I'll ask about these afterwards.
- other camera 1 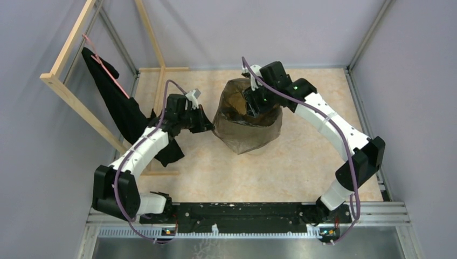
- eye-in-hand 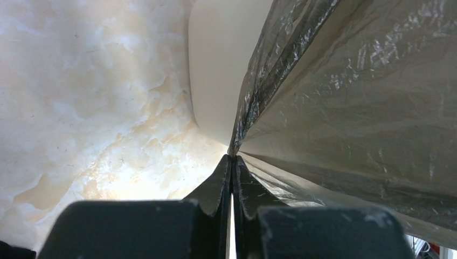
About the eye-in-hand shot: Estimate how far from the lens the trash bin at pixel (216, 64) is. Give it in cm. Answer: 23.4 cm
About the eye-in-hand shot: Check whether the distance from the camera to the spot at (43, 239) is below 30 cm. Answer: yep
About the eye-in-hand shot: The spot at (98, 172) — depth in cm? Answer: 23.2 cm
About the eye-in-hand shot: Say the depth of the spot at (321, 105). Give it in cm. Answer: 14.3 cm
